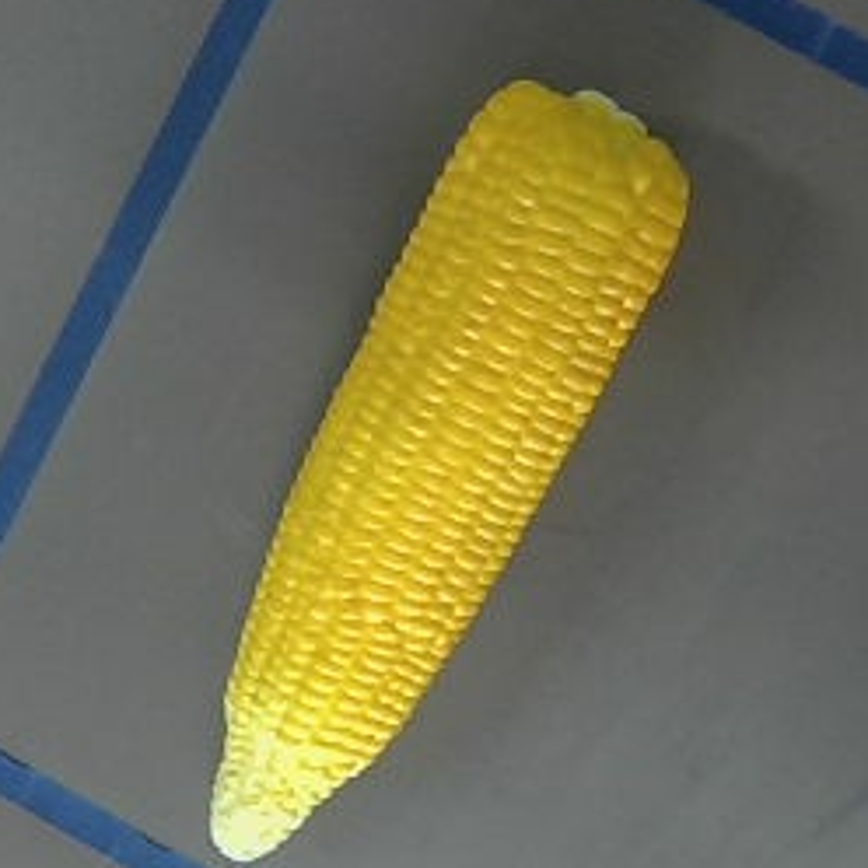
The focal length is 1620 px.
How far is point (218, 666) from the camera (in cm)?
38.0
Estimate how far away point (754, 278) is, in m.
0.358
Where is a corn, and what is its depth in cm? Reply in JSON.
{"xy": [519, 288], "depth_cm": 31.7}
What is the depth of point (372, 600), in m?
0.332
